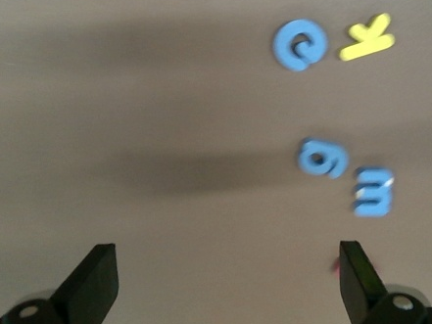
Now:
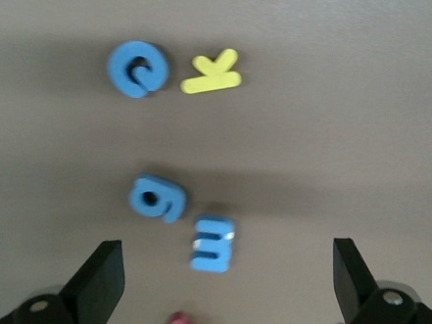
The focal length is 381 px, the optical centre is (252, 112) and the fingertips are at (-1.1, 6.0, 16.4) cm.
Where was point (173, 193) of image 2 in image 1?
[337, 151]
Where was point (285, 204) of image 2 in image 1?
out of view
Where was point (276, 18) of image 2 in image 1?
out of view
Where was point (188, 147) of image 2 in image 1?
[347, 108]
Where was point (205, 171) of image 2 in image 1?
[363, 129]
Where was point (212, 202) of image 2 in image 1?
[371, 154]
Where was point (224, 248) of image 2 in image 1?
[383, 194]
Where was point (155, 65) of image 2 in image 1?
[315, 38]
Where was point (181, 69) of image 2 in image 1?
[338, 39]
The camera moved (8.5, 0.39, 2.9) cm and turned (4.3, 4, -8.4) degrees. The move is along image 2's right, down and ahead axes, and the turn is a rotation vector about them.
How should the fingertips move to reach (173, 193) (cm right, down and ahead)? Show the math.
Match in image 1: (337, 151)
Lens distortion: small
With the camera's turn undone = (337, 151) rotated by (-4.3, -4, 8.4) degrees = (302, 190)
Shift in x = 302 - 173 = 129 px
Pixels from centre = 302 - 252 = 50 px
Depth = (focal length * move right - pixels from centre * move ahead) / shift = (381 * 8.5 - 50 * 2.9) / 129 = (3238.5 - 145) / 129 = 3093.5 / 129 = 24.0 cm
Right of the camera = (x - centre x) * depth / focal length = (173 - 252) * 24.0 / 381 = -5.0 cm
Down from the camera = (y - centre y) * depth / focal length = (193 - 112) * 24.0 / 381 = 5.1 cm
From the fingertips = (right, down, depth) - fingertips = (-5.0, 5.1, 24.0) - (-1.1, 6.0, 16.4) = (-3.9, -0.9, 7.6) cm
Between the fingers? no
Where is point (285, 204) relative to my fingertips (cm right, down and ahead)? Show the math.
Match in image 1: out of view, so can't triangulate
Depth by eye ≈ 24.5 cm
Right of the camera = (x - centre x) * depth / focal length = (285 - 252) * 24.5 / 381 = 2.1 cm
Down from the camera = (y - centre y) * depth / focal length = (204 - 112) * 24.5 / 381 = 5.9 cm
From the fingertips = (right, down, depth) - fingertips = (2.1, 5.9, 24.5) - (-1.1, 6.0, 16.4) = (3.2, -0.1, 8.1) cm
Between the fingers? no
